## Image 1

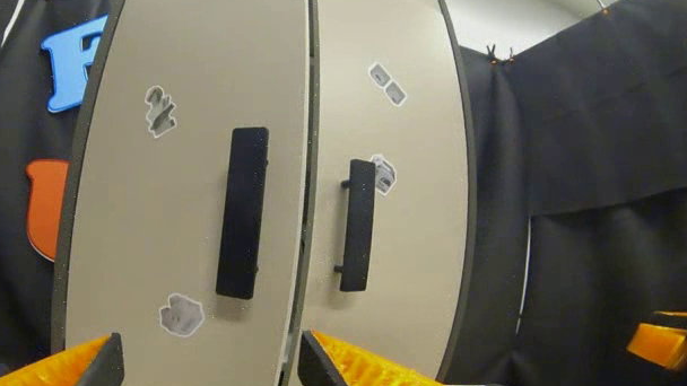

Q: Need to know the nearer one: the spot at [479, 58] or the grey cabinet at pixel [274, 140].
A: grey cabinet at pixel [274, 140]
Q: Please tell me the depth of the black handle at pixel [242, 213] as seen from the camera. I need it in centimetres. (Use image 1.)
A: 28.7
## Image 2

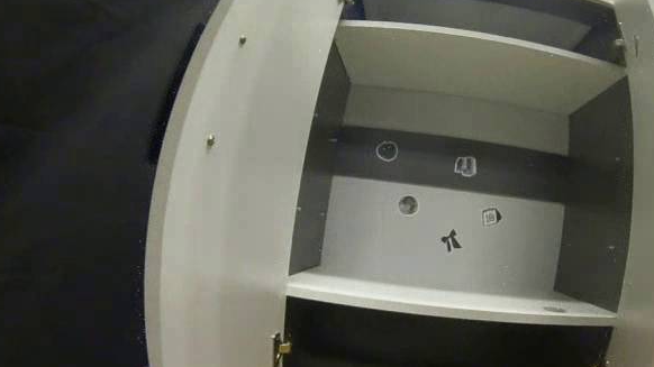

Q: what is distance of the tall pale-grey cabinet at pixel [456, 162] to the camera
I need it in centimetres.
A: 66.3
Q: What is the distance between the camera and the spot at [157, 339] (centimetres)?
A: 17.9
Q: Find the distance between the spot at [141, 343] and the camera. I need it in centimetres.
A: 79.9
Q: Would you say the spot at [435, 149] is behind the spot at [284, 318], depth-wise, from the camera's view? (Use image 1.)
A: yep
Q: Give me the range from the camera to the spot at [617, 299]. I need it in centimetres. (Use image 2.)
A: 33.6
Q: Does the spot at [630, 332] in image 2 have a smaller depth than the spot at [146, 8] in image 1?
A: yep
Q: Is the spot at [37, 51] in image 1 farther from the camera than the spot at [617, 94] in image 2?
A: yep
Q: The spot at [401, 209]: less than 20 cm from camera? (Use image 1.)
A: nope
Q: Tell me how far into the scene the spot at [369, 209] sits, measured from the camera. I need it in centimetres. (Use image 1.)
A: 31.9
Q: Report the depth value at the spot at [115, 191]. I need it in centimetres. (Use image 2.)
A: 80.4
